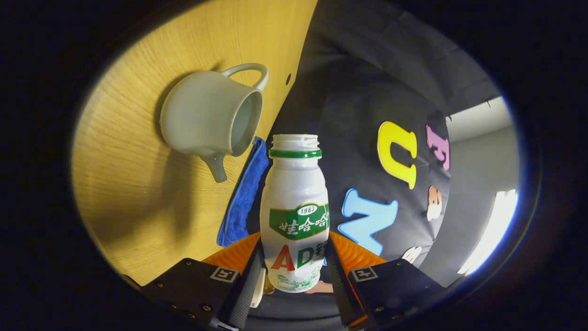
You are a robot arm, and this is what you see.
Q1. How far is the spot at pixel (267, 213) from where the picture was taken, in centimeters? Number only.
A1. 8.7

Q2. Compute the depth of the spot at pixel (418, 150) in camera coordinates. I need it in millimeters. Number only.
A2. 513

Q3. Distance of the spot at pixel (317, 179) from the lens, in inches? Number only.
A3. 3.5

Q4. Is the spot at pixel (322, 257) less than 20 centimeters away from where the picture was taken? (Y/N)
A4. Y

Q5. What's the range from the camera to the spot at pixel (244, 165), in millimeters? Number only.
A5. 366

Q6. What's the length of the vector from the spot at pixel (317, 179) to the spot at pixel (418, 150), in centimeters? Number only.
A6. 70.7

